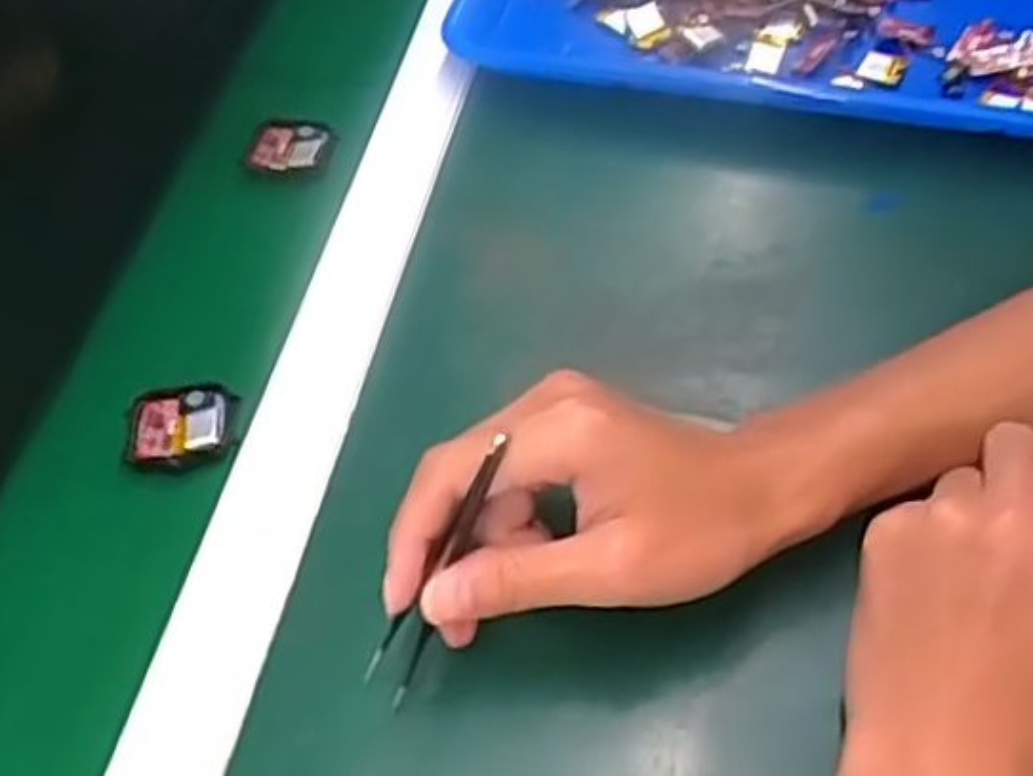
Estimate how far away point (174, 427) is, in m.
0.49
